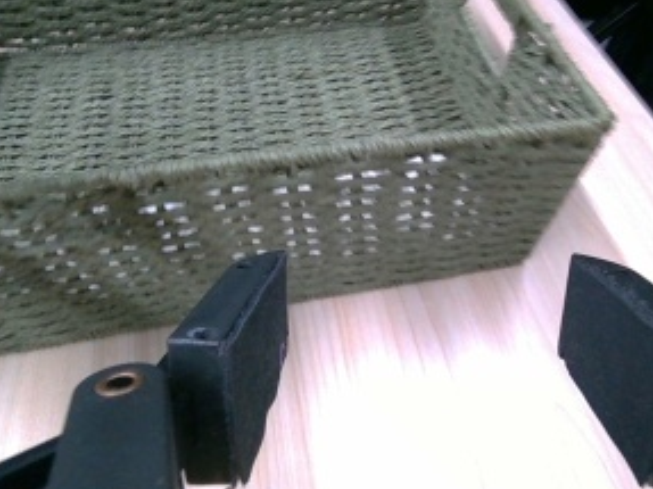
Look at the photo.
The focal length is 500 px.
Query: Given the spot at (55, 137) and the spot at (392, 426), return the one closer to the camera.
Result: The spot at (392, 426) is nearer.
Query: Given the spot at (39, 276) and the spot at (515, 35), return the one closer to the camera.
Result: The spot at (39, 276) is nearer.
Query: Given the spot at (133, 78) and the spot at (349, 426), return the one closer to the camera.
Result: The spot at (349, 426) is nearer.
